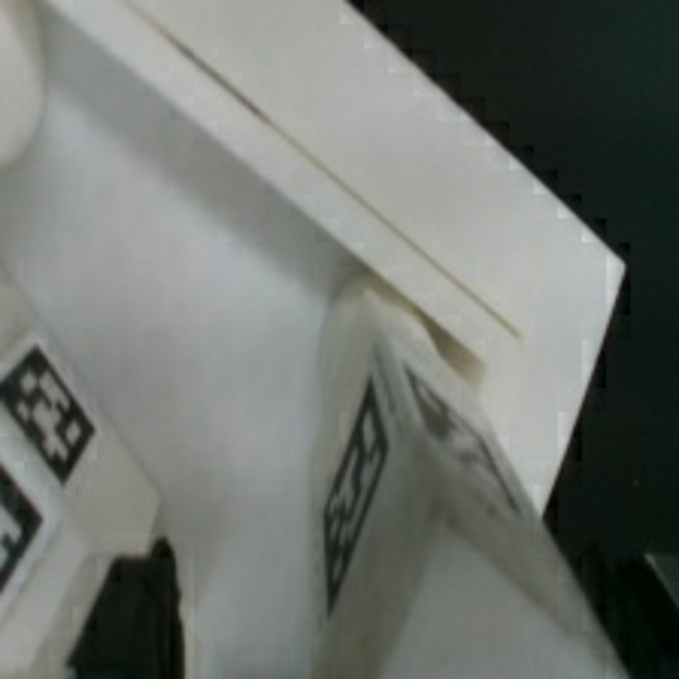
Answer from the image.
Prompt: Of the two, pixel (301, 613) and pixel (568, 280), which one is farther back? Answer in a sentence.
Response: Of pixel (301, 613) and pixel (568, 280), the one sitting further away is pixel (301, 613).

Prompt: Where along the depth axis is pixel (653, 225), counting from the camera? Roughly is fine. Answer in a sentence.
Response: Seen from the camera, pixel (653, 225) lies at a depth of 151 millimetres.

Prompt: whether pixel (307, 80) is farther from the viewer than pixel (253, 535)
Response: nope

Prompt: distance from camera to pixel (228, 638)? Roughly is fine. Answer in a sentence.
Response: Pixel (228, 638) has a depth from the camera of 156 millimetres.

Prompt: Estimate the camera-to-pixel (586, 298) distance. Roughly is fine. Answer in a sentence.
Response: The z-distance from the camera to pixel (586, 298) is 122 millimetres.

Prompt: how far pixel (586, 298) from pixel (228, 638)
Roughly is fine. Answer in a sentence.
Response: The distance from pixel (586, 298) to pixel (228, 638) is 121 millimetres.

